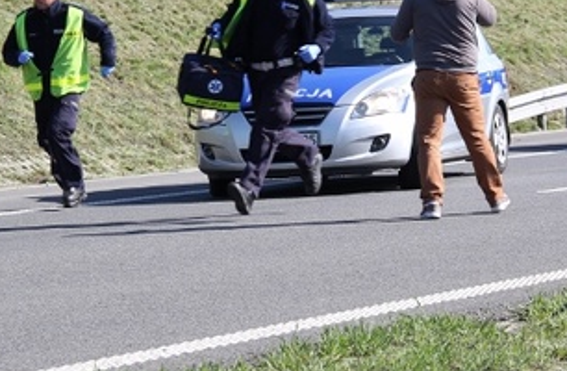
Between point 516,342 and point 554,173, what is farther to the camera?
point 554,173

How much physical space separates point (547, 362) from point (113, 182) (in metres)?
12.9

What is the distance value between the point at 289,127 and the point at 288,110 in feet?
4.32

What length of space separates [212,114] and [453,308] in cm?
778

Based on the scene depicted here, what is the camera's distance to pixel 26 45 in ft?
55.3

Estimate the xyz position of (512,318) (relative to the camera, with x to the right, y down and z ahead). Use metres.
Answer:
(0.99, 0.57, 9.78)

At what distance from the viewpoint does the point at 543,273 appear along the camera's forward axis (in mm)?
11603

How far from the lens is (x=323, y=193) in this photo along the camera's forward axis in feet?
58.9

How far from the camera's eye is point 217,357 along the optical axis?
9007 mm

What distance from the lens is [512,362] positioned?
838cm

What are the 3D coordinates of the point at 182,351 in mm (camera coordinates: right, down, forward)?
(-405, 666, 9154)

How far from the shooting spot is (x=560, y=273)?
11.6 metres

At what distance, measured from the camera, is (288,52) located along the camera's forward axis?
1543 centimetres

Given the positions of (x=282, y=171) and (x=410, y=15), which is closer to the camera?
(x=410, y=15)

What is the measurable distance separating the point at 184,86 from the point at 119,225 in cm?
135

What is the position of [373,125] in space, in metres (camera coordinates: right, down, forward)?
(0.69, -0.46, 17.40)

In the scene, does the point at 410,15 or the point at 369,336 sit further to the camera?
the point at 410,15

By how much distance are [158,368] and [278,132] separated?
22.6 ft

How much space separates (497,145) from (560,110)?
11874 millimetres

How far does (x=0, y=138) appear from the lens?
23.4m

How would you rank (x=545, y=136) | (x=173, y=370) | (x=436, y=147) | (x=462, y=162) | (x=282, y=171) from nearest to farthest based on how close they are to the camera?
(x=173, y=370) < (x=436, y=147) < (x=282, y=171) < (x=462, y=162) < (x=545, y=136)

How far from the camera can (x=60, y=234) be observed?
14.5 meters

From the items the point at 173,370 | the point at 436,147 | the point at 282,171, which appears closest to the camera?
the point at 173,370
